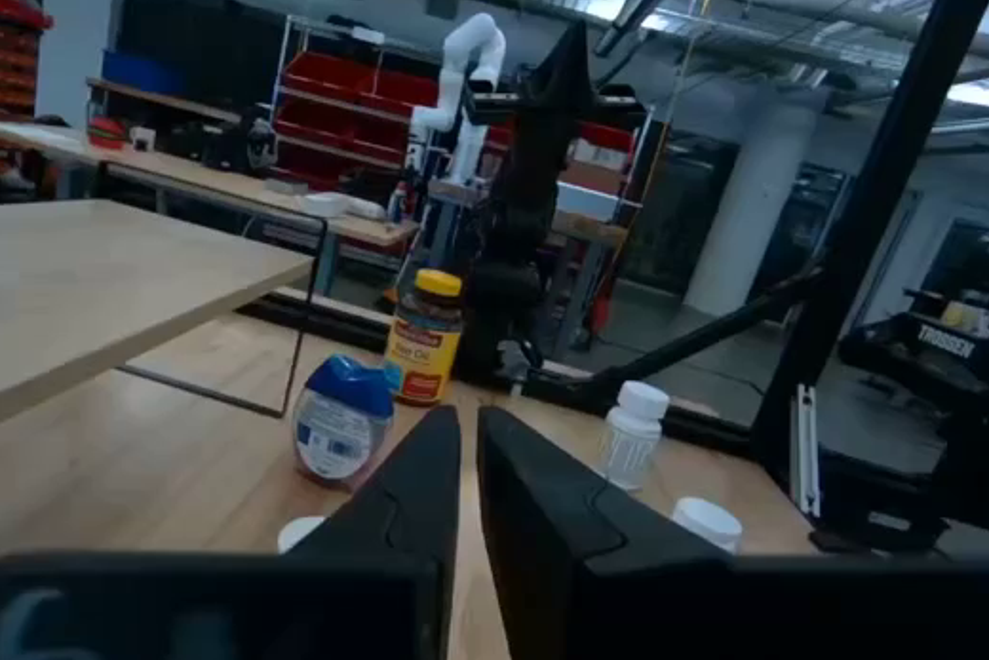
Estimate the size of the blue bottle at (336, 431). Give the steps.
Actual size: about 9.2 cm
Opposite edges: (319, 480), (361, 364)
Size in pixels = sqrt((361 - 319)^2 + (480 - 364)^2) = 123 px
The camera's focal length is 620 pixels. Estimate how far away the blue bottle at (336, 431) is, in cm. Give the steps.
Depth = focal length * actual size / size in pixels = 620 * 9.2 / 123 = 46.4 cm
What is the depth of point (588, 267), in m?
2.619
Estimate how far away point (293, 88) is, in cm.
475.3
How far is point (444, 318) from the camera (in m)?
0.620
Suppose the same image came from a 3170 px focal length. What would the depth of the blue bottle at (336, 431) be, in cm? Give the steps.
Depth = focal length * actual size / size in pixels = 3170 * 9.2 / 123 = 237.1 cm
